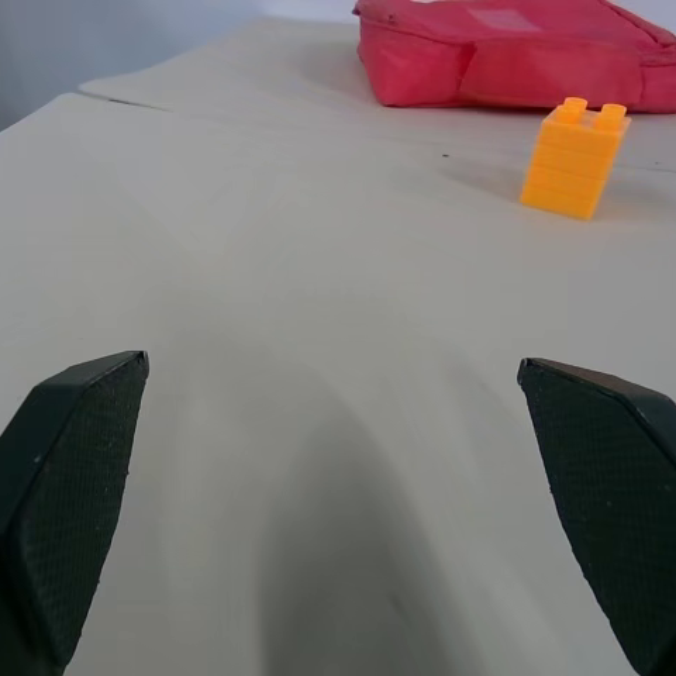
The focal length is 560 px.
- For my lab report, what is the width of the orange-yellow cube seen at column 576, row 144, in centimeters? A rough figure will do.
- 3 cm
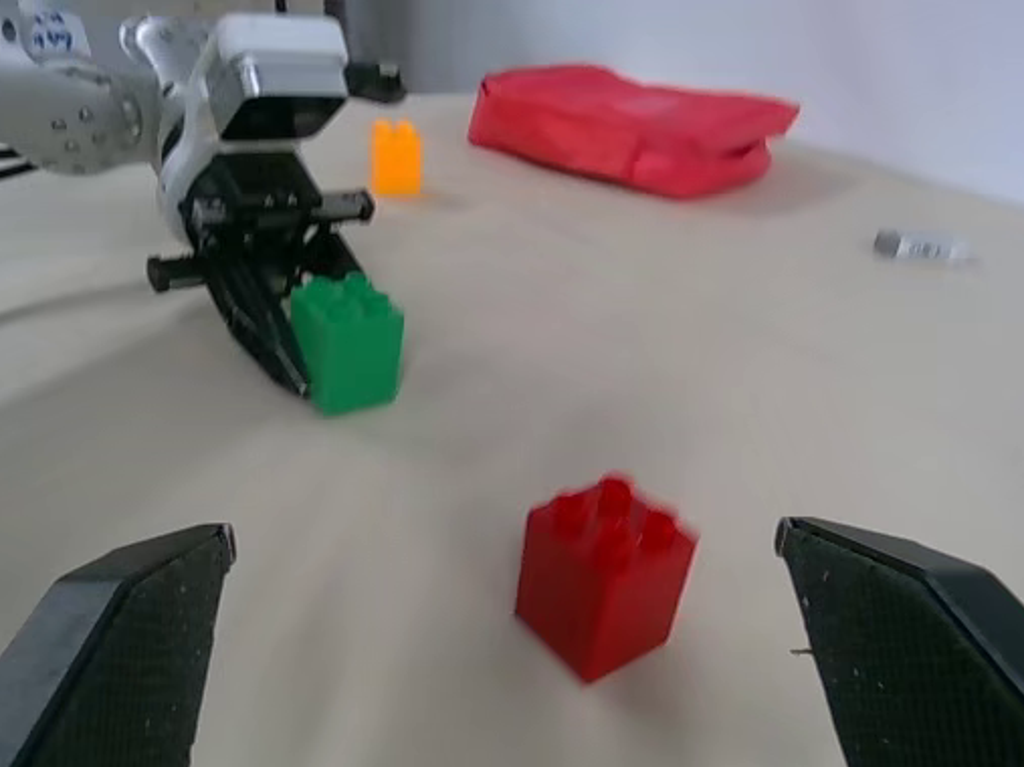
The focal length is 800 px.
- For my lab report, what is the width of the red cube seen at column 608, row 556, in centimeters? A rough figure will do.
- 5 cm
